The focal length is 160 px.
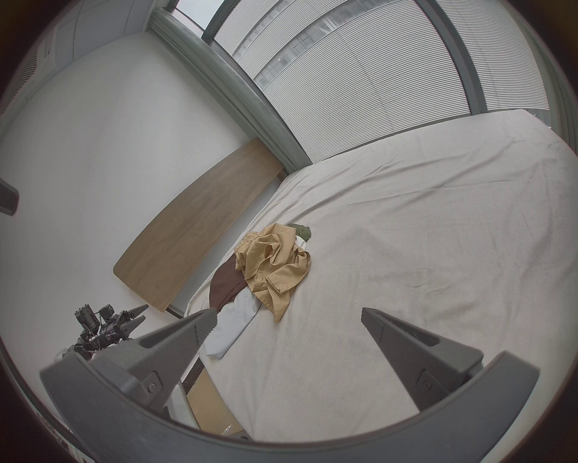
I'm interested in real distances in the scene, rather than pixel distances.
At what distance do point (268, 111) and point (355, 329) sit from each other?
4.656ft

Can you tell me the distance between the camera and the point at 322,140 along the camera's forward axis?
1.144 m

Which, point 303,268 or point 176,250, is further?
point 176,250

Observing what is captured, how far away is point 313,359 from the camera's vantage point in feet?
0.875

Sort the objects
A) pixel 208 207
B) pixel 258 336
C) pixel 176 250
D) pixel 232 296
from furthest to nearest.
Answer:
pixel 208 207 → pixel 176 250 → pixel 232 296 → pixel 258 336

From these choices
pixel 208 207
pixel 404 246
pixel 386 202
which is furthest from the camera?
pixel 208 207

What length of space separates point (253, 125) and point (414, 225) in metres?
1.365

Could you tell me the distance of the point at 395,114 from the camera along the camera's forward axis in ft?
2.442

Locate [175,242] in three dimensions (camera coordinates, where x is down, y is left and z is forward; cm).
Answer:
(6.0, 68.0, 81.5)

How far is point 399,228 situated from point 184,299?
45.74 inches

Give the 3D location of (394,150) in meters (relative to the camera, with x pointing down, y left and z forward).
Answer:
(-0.405, -0.528, 0.633)

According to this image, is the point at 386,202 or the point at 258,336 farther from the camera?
the point at 386,202

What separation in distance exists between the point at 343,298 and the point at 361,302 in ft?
0.146

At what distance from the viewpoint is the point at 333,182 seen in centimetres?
77.8

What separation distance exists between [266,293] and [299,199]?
1.882ft

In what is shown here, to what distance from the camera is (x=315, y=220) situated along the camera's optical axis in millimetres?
630

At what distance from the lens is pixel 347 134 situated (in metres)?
1.011

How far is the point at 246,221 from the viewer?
120.5 centimetres

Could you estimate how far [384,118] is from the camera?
0.801 m

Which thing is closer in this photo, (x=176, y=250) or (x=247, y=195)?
(x=176, y=250)

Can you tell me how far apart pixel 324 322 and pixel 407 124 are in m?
1.230

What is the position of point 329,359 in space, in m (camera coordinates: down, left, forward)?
(0.249, -0.081, 0.250)

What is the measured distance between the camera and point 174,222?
82.3cm
